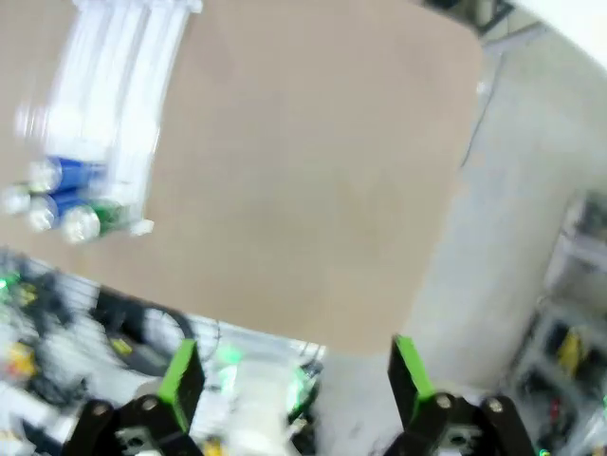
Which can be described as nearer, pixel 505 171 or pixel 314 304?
pixel 314 304

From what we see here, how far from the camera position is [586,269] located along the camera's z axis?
158.3 cm

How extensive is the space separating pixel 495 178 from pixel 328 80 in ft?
4.354

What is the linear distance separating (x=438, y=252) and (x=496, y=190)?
0.424 m

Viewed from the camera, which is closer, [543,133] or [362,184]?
[362,184]

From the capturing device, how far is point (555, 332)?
148.1 centimetres

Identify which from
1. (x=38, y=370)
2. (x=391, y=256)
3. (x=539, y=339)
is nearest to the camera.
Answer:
(x=391, y=256)

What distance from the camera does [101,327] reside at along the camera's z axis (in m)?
0.683

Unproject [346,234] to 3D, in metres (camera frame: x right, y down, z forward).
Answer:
(0.067, -0.002, 0.540)

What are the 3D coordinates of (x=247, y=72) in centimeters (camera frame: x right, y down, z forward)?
(-8.5, -24.3, 47.2)

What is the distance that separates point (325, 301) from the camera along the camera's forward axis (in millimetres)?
566

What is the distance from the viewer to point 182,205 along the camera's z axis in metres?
0.518

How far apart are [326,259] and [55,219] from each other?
41.1cm

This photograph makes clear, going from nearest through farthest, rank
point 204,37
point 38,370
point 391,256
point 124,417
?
point 124,417
point 204,37
point 391,256
point 38,370

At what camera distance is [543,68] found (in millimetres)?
1340

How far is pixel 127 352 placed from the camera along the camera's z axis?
0.683 metres

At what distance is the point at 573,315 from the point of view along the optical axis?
4.251ft

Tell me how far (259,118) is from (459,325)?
1588mm

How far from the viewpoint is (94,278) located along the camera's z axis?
0.541 m

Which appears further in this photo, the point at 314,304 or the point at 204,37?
the point at 314,304

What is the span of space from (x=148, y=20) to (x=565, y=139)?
1.943 m

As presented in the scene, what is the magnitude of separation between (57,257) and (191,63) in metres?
0.425

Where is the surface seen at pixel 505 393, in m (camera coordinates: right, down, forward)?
(1.181, 0.924, 1.630)
